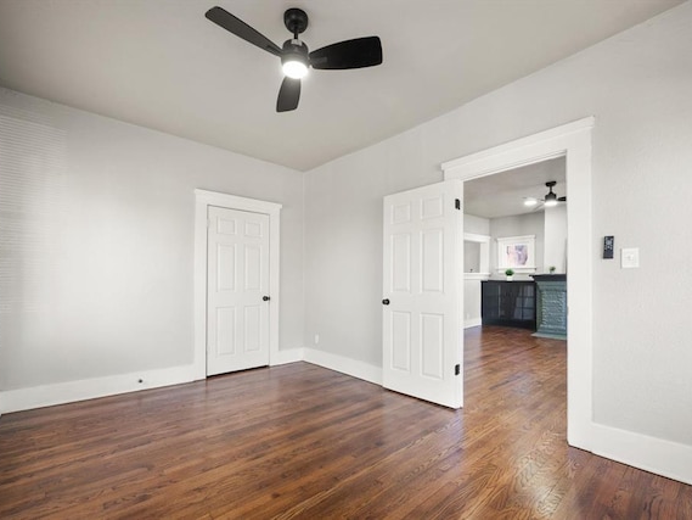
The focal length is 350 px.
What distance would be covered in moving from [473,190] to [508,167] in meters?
3.36

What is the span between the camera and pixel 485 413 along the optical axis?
10.3ft

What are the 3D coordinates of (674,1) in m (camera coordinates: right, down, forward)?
(1.94, -1.52, 2.09)

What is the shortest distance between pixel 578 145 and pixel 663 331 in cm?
133

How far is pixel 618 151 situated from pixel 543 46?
2.91 feet

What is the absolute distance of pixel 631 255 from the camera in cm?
229

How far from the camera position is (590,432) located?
243cm

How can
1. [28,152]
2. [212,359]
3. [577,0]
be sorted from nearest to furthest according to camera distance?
[577,0] → [28,152] → [212,359]

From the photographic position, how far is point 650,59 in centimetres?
224

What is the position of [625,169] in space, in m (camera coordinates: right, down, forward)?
(1.84, -0.59, 2.32)

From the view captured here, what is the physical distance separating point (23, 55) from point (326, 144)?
8.86 ft

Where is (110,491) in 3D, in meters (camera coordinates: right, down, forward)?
(-1.34, 1.31, 1.97)

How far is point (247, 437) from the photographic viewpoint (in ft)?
8.61

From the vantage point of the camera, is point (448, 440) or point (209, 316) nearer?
point (448, 440)

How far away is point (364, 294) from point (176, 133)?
2.84 metres

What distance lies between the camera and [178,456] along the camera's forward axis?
2357mm

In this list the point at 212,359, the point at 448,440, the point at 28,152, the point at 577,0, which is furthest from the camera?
the point at 212,359

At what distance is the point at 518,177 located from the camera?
539cm

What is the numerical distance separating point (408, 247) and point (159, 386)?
121 inches

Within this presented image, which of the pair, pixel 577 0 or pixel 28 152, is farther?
pixel 28 152

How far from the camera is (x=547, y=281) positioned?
7.08 metres

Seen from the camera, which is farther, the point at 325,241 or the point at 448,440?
the point at 325,241

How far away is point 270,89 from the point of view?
2992mm
